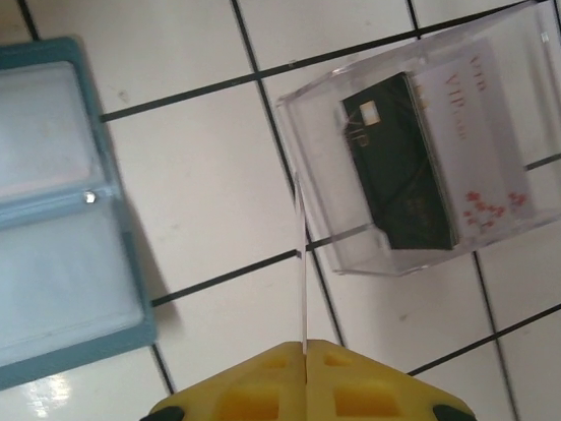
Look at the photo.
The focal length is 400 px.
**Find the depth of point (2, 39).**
19.8 cm

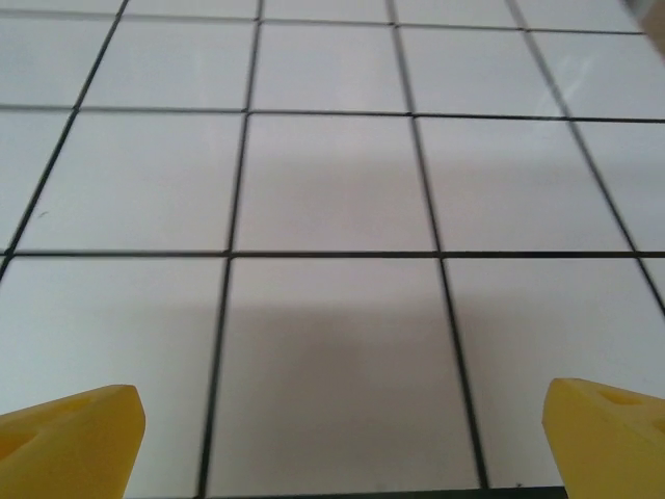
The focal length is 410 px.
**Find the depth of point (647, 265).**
20.1 cm

